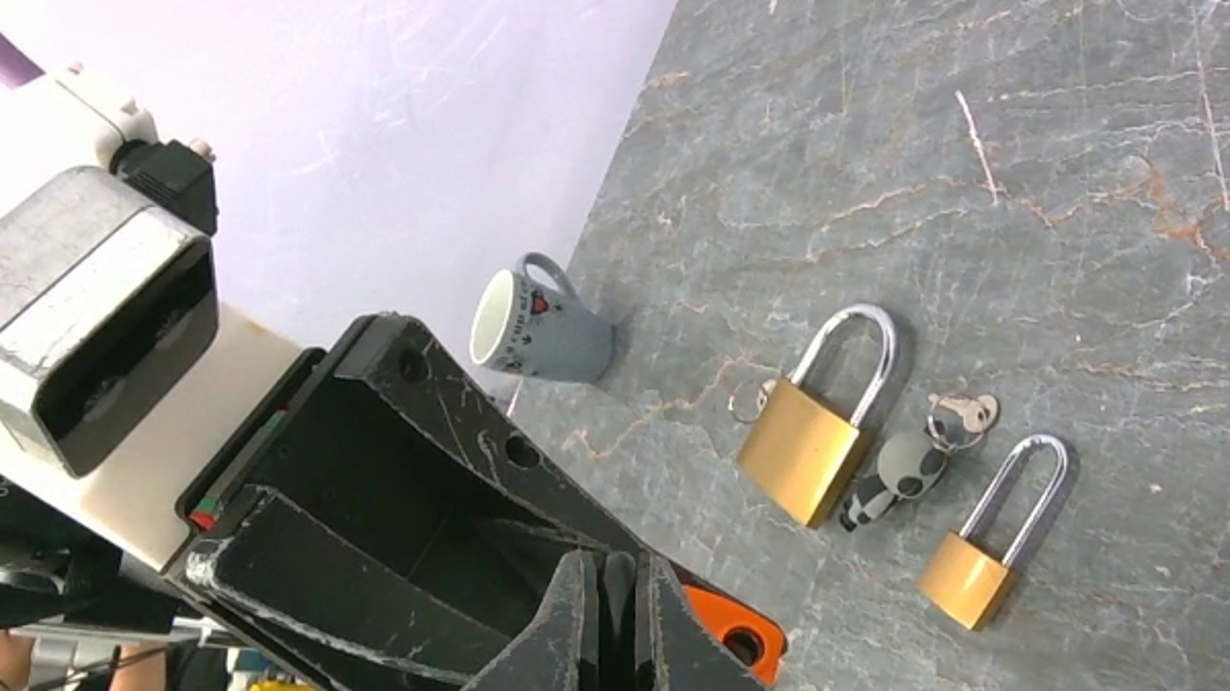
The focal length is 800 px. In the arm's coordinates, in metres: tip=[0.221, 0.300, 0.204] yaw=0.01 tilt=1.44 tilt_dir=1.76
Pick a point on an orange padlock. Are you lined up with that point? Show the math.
Orange padlock: pixel (741, 626)
Where the gripper would land if it went straight down: (1133, 689)
Gap right in the picture ≈ -0.018 m
Gap up in the picture ≈ 0.001 m
Picture right, in the arm's axes = (cos(yaw), sin(yaw)) = (cos(0.01), sin(0.01)) = (1.000, 0.010)
Picture up, in the arm's axes = (-sin(yaw), cos(yaw)) = (-0.010, 1.000)
Move = gap right × picture right + gap up × picture up = -0.018 × (1.000, 0.010) + 0.001 × (-0.010, 1.000) = (-0.018, 0.001) m
Target = tip + move = (0.221, 0.300) + (-0.018, 0.001) = (0.203, 0.301) m
Distance to move = √((-0.018)² + 0.001²) = 0.018 m
Lined up (within 0.02 m)? 0.018 < 0.02, so yes
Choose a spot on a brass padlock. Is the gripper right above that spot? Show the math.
Brass padlock: pixel (804, 452)
Where the gripper would land if it went straight down: (1133, 689)
Gap right in the picture ≈ -0.105 m
Gap up in the picture ≈ 0.125 m
Picture right, in the arm's axes = (cos(yaw), sin(yaw)) = (cos(0.01), sin(0.01)) = (1.000, 0.010)
Picture up, in the arm's axes = (-sin(yaw), cos(yaw)) = (-0.010, 1.000)
Move = gap right × picture right + gap up × picture up = -0.105 × (1.000, 0.010) + 0.125 × (-0.010, 1.000) = (-0.106, 0.124) m
Target = tip + move = (0.221, 0.300) + (-0.106, 0.124) = (0.115, 0.424) m
Distance to move = √((-0.106)² + 0.124²) = 0.163 m
Lined up (within 0.02 m)? 0.163 ≥ 0.02, so no
